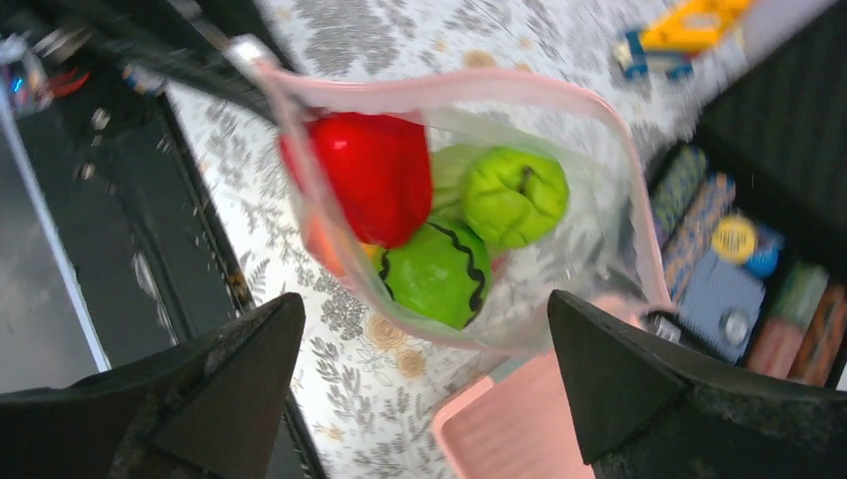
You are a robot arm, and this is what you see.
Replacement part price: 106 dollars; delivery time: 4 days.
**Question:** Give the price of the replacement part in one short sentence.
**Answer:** The replacement part costs 106 dollars.

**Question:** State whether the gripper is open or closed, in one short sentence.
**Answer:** The gripper is open.

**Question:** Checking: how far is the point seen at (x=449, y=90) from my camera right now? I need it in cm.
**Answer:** about 17.5 cm

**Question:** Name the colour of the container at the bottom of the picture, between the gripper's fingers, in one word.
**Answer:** Pink

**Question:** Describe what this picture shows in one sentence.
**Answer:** A gripper's view looks down on an open translucent bag of red and green items resembling toy vegetables, on a speckled, patterned surface with a pink container and a dark case of assorted objects nearby.

